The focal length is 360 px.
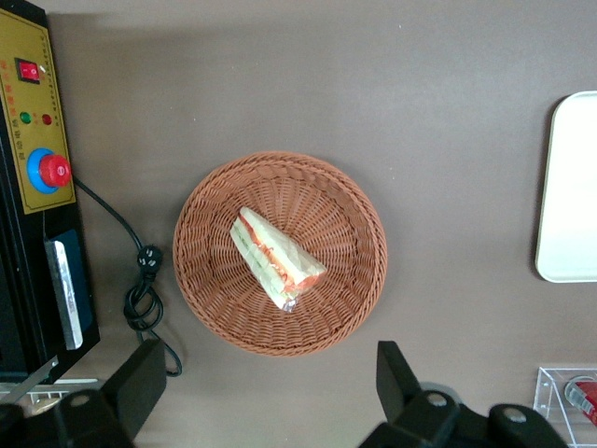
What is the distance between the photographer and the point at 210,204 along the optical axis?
0.505 metres

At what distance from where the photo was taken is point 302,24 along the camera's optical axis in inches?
18.74

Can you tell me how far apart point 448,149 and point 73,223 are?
54.8 centimetres

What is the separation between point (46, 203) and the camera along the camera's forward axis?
464 millimetres

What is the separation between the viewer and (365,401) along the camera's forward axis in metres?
0.605

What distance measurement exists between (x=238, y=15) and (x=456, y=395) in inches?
26.18

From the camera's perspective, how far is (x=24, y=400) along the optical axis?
0.615m

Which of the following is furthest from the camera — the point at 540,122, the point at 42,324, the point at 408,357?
the point at 408,357

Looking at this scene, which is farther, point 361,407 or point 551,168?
point 361,407

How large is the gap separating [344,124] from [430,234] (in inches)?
8.02

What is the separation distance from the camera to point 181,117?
1.676ft

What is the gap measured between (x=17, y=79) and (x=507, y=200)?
65.3 centimetres

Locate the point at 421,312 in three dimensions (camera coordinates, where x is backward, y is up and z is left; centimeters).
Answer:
(-56.3, -13.0, -18.7)

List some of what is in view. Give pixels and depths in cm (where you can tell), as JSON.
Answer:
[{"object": "cream tray", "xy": [571, 187], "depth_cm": 50.3}, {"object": "round reddish-brown wicker basket", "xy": [206, 281], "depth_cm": 53.8}, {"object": "sandwich", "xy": [277, 260], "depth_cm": 44.1}, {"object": "yellow control box", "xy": [37, 140], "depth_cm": 45.5}, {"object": "black cable", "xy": [141, 281]}]

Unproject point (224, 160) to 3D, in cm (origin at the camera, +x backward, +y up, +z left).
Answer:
(-52.2, 9.9, 11.1)

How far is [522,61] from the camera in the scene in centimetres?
47.3

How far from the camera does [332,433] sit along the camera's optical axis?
623 mm

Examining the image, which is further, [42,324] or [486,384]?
[486,384]
